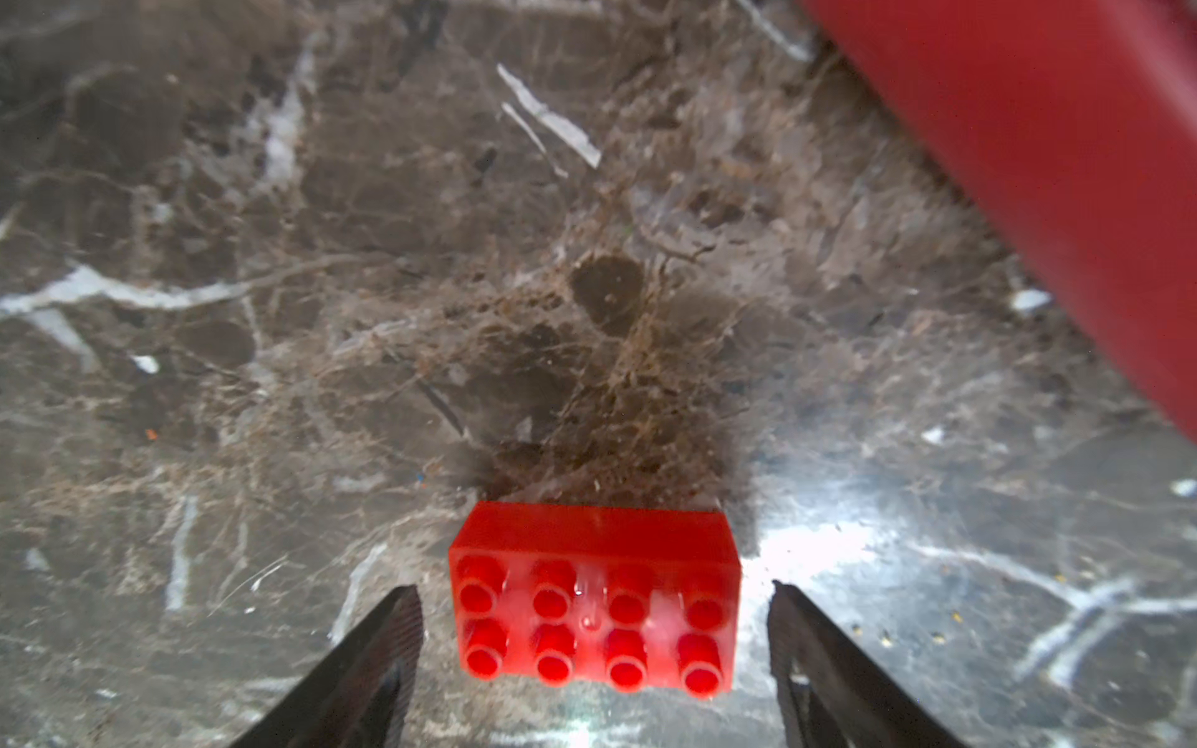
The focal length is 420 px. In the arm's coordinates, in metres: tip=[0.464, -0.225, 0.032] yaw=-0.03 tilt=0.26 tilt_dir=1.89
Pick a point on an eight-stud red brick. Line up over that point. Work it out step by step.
Eight-stud red brick: at (596, 608)
Where the gripper would land: (594, 612)
Error right in the picture ≈ 0.001 m
Error up in the picture ≈ 0.004 m
Picture right, in the arm's axes = (cos(yaw), sin(yaw)) = (cos(-0.03), sin(-0.03)) = (1.000, -0.030)
Picture up, in the arm's axes = (-sin(yaw), cos(yaw)) = (0.030, 1.000)
Move = error right * picture right + error up * picture up = 0.001 * (1.000, -0.030) + 0.004 * (0.030, 1.000) = (0.001, 0.004) m
New position = tip + move = (0.464, -0.225) + (0.001, 0.004) = (0.465, -0.221) m
Length of the move = sqrt(0.001^2 + 0.004^2) = 0.004 m
Lined up to begin with (within 0.02 m)? 0.004 < 0.02, so yes
